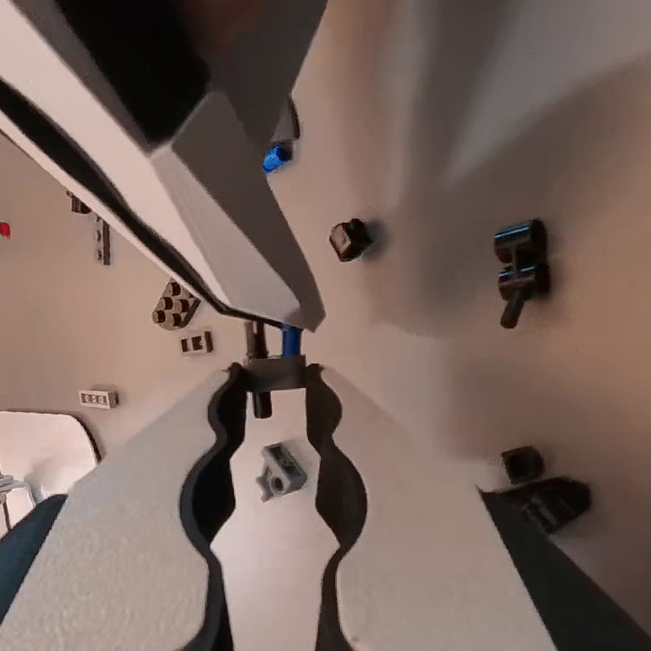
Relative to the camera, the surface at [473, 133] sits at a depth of 148 millimetres.
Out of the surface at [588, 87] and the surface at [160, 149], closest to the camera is the surface at [160, 149].
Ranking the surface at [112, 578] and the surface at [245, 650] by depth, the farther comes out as the surface at [245, 650].
